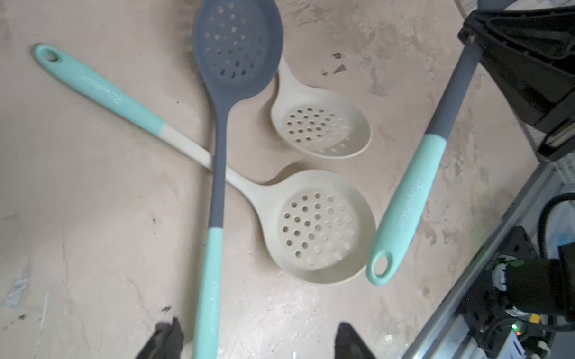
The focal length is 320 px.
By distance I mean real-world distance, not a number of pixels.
Question: How distant is the spot at pixel (x=321, y=151) from the spot at pixel (x=131, y=144)?
Answer: Roughly 17.8 centimeters.

Question: Tell me how far into the scene the spot at pixel (x=220, y=316) sits, measured from the camera.
Answer: Roughly 26.9 centimeters.

Question: Which is the more faraway one, the spot at pixel (x=32, y=172) or the spot at pixel (x=131, y=144)?
Answer: The spot at pixel (x=131, y=144).

Question: In terms of distance from the camera, does the spot at pixel (x=98, y=339) exceed the spot at pixel (x=342, y=317)? Reply YES or NO.
Answer: NO.

Question: Where along the depth axis is the spot at pixel (x=321, y=151), counting from the camera?
Answer: Roughly 32.4 centimeters.

